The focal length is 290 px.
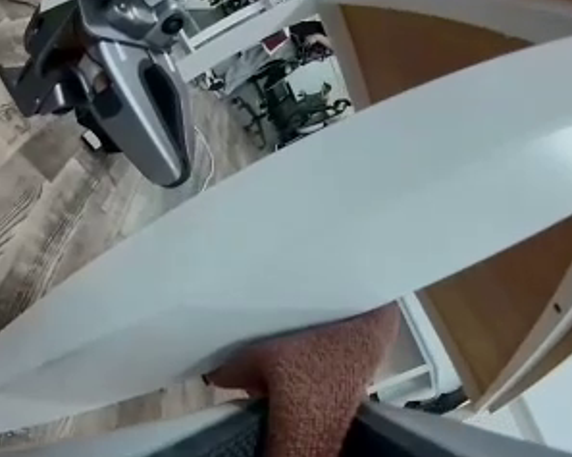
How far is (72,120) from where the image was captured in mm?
676

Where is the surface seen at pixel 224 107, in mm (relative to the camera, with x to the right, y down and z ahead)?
(-564, -1100, 2553)

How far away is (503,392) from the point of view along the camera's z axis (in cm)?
49.8

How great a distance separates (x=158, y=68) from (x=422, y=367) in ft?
8.08

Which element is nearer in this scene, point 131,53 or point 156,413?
point 131,53

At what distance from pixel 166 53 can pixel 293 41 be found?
2422mm

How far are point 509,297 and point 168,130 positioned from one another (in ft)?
1.78

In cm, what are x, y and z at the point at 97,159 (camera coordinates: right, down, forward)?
(-51.5, -19.5, 72.7)

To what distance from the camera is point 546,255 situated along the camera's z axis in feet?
0.89

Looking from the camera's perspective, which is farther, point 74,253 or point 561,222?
point 74,253

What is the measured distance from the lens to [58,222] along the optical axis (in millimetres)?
530

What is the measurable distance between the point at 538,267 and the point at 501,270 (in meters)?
0.12

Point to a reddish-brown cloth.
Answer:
(305, 425)

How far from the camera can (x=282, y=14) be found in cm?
59.4

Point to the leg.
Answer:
(349, 224)

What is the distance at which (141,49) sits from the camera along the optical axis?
0.624 ft

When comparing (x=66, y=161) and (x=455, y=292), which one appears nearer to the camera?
(x=66, y=161)

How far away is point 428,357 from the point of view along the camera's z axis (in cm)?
199.0

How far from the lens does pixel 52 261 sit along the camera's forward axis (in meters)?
0.48
